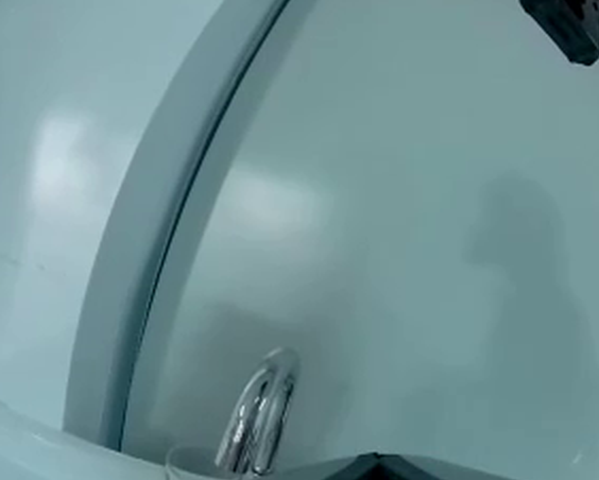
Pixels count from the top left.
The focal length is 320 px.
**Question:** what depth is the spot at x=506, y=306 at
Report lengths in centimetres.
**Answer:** The camera sees the spot at x=506, y=306 at a depth of 57.8 cm.

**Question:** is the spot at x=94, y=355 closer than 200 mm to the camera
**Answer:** nope

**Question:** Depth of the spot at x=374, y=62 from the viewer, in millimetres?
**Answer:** Measured from the camera, the spot at x=374, y=62 is 659 mm away.

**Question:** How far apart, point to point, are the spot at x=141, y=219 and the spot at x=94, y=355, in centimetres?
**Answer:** A string stretched from the spot at x=141, y=219 to the spot at x=94, y=355 would measure 21.2 cm.

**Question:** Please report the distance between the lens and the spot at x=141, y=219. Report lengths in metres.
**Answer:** The spot at x=141, y=219 sits 0.504 m from the camera.

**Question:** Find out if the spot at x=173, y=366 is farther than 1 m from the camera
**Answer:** nope

